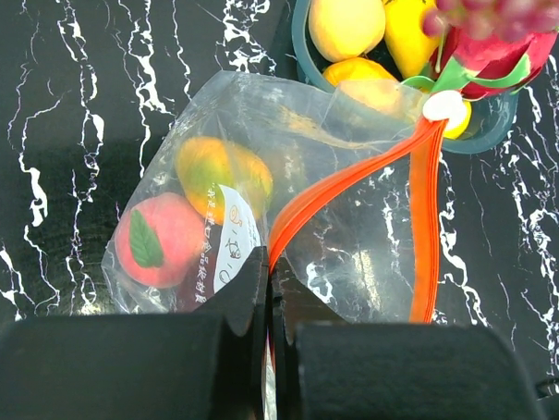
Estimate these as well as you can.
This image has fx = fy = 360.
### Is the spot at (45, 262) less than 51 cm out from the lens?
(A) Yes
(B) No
A

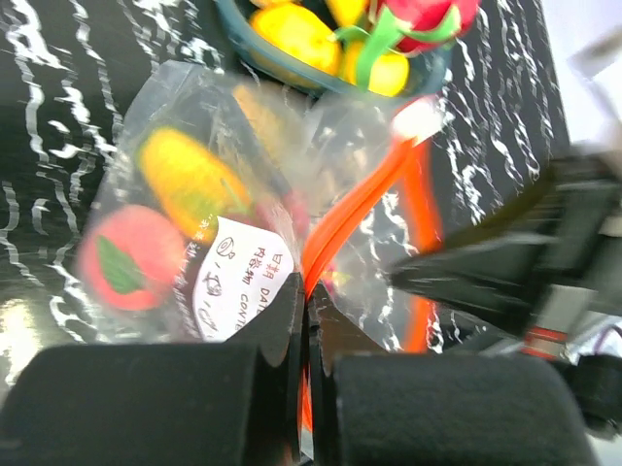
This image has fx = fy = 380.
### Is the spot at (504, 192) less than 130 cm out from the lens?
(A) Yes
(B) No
A

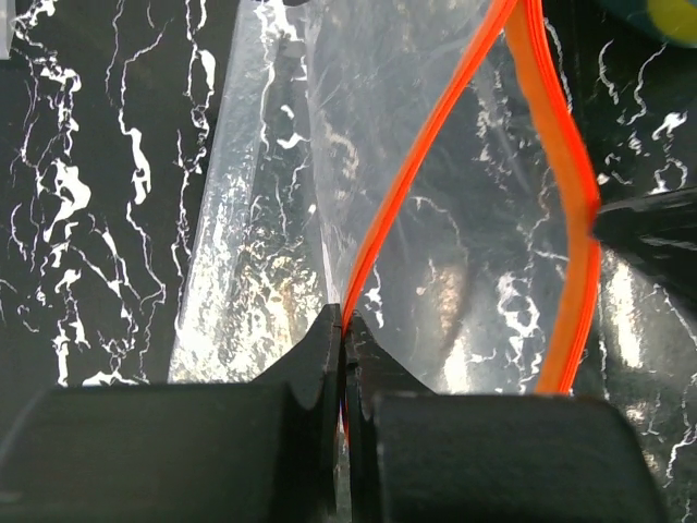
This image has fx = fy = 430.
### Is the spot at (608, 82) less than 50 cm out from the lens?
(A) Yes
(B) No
A

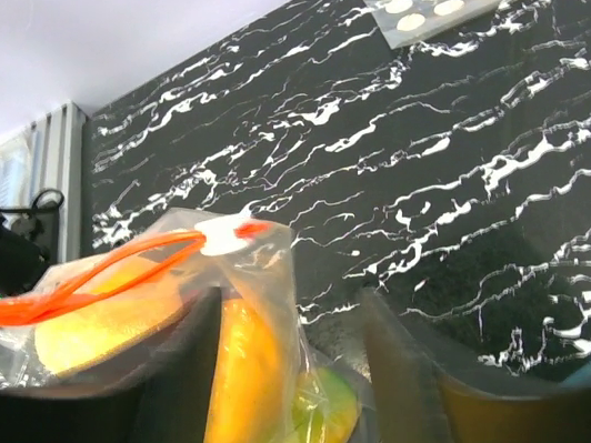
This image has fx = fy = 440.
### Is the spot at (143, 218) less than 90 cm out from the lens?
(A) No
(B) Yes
B

